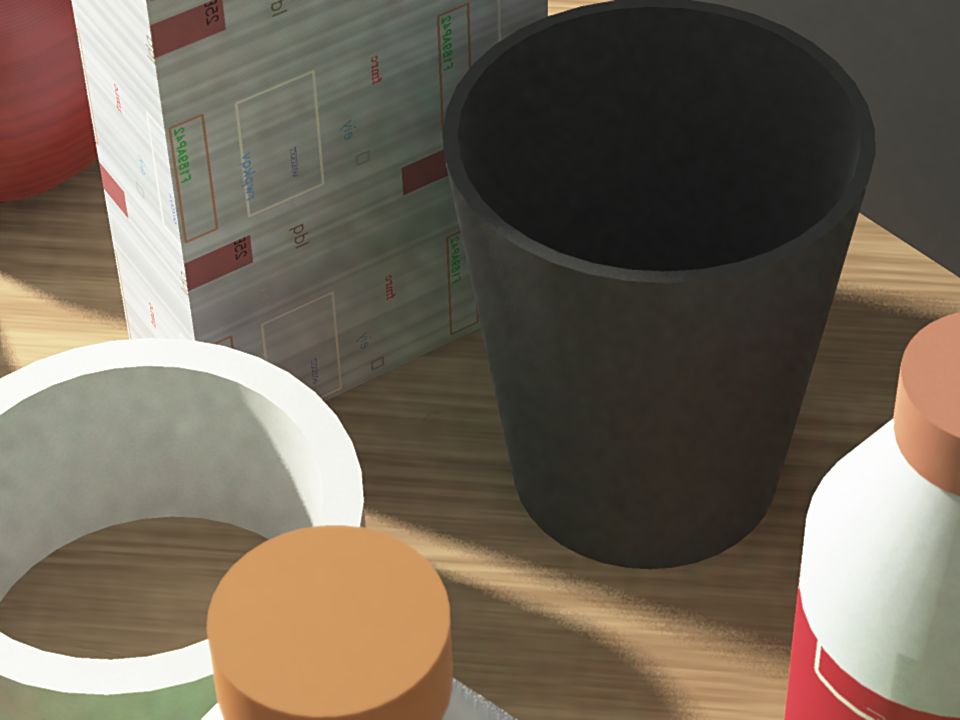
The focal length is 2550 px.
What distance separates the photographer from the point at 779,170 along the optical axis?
1.757 ft

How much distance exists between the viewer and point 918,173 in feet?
1.972

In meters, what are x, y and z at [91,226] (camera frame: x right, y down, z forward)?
(-0.096, -0.033, 0.628)

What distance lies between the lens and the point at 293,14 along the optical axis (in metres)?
0.505

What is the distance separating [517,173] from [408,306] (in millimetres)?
57

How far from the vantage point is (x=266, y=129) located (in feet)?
1.707

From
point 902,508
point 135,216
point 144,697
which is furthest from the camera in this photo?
point 135,216

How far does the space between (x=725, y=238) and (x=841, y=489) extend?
0.136 m

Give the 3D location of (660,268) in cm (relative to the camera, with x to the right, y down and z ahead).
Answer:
(4.0, -2.0, 56.7)

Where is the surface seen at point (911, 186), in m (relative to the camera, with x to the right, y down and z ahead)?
(0.102, -0.041, 0.606)

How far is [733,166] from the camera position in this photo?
1.786 ft

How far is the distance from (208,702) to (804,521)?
14.8cm

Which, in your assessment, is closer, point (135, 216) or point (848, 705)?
point (848, 705)

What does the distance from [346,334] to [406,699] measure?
271 millimetres

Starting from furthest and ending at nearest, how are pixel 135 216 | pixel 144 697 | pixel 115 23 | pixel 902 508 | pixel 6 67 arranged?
1. pixel 6 67
2. pixel 135 216
3. pixel 115 23
4. pixel 144 697
5. pixel 902 508

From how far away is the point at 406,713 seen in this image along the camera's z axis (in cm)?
31.0

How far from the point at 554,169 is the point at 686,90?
0.033 meters

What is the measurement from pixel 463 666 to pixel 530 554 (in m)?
0.033

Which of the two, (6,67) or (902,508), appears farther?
(6,67)

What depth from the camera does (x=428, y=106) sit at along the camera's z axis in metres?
0.543

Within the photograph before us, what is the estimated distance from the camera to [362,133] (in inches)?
21.14

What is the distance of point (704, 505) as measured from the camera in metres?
0.532

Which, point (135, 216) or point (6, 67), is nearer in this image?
point (135, 216)
